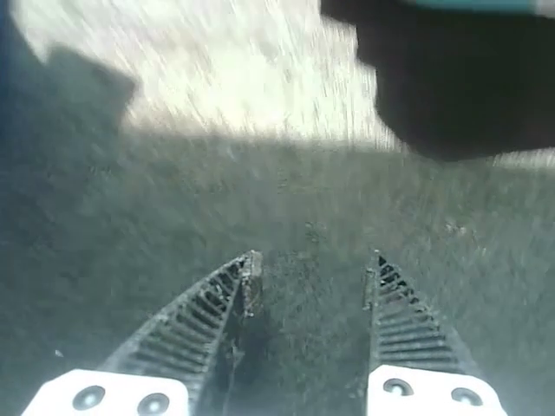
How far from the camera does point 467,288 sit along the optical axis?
162 millimetres

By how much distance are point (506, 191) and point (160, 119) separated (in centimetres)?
15.2

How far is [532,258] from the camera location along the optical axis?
167 millimetres

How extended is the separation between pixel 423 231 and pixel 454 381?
0.095 m

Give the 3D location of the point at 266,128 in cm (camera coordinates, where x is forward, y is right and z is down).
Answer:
(16.9, -0.3, -3.2)

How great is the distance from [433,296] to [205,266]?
0.093 meters

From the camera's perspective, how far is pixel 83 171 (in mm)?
158

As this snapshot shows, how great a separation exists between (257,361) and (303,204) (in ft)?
0.207

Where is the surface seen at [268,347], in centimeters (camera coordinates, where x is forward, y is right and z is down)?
(15.0, -0.2, 5.5)

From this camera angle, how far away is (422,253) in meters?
0.164

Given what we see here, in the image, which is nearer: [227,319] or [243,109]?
[227,319]

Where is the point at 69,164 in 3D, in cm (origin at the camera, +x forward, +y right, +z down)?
(15.8, -8.2, -1.5)

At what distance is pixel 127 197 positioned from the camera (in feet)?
0.516

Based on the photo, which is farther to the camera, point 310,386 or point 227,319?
point 310,386

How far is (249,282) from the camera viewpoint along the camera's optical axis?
0.121 meters

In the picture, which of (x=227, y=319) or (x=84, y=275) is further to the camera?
(x=84, y=275)

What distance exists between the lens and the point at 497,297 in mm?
163

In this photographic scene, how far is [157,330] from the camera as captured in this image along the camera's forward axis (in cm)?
9.5

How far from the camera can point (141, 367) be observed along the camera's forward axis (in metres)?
0.085

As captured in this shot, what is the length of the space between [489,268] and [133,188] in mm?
150

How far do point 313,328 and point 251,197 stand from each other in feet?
0.188
